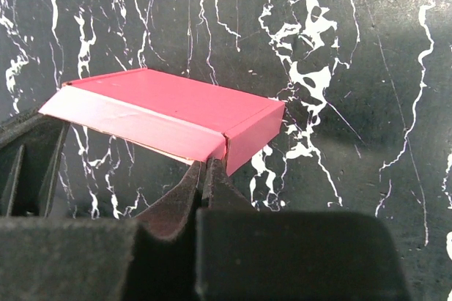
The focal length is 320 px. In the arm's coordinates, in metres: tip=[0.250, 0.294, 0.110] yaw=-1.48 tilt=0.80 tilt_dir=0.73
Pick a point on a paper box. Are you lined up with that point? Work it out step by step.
Paper box: pixel (198, 121)
Where the gripper would land, going straight down: (241, 146)
Gap right in the image ≈ -0.019 m
Gap up in the image ≈ 0.015 m
Image right, in the arm's axes = (cos(yaw), sin(yaw)) = (cos(-1.48), sin(-1.48)) = (0.091, -0.996)
Image up, in the arm's axes = (-sin(yaw), cos(yaw)) = (0.996, 0.091)
Move = gap right × image right + gap up × image up = -0.019 × (0.091, -0.996) + 0.015 × (0.996, 0.091) = (0.013, 0.020) m
Goal = tip + move = (0.250, 0.294) + (0.013, 0.020) = (0.263, 0.314) m
Distance to move = √(0.013² + 0.020²) = 0.024 m
Lined up (within 0.02 m)? 0.024 ≥ 0.02, so no
